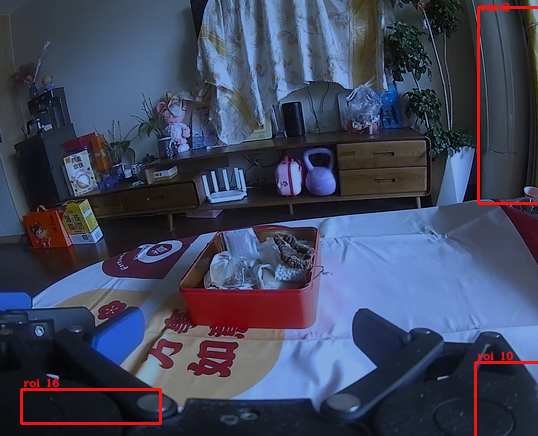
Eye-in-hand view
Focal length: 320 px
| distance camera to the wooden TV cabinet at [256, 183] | 2097 millimetres |
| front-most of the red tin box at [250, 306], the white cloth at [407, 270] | the red tin box |
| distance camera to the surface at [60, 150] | 2052 millimetres |
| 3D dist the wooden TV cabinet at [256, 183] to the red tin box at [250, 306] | 1742 millimetres |
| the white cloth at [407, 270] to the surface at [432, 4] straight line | 1616 millimetres |
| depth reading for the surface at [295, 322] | 386 millimetres |
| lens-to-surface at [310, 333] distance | 378 millimetres |
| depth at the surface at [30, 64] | 1883 millimetres |
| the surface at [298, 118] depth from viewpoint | 1846 millimetres |
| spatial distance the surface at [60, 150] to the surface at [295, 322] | 2422 millimetres |
